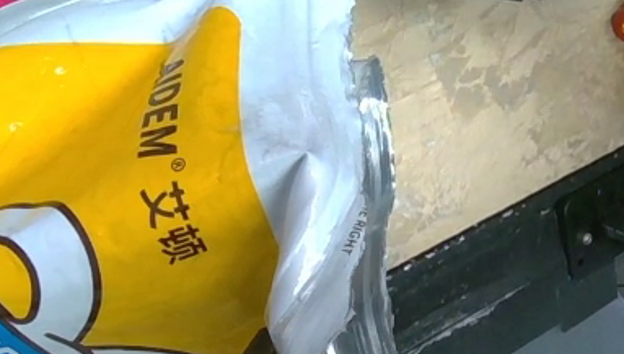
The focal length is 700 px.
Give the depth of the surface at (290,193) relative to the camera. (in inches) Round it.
5 in.
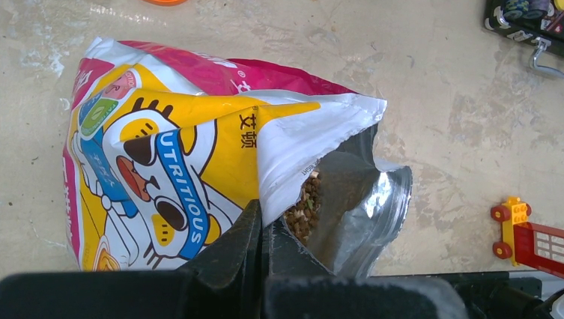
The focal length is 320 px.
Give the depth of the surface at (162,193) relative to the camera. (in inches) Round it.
7 in.
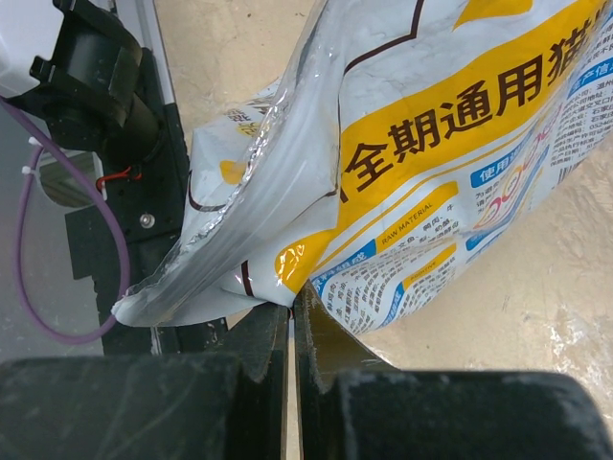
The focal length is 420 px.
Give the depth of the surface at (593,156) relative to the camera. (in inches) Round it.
14 in.
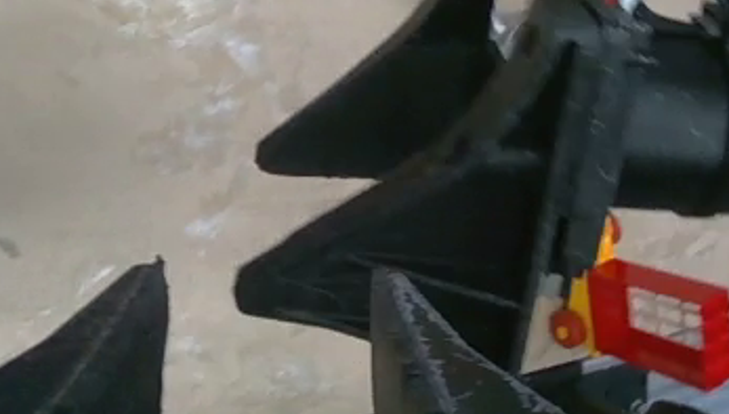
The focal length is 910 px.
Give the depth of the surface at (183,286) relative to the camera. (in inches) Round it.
20 in.
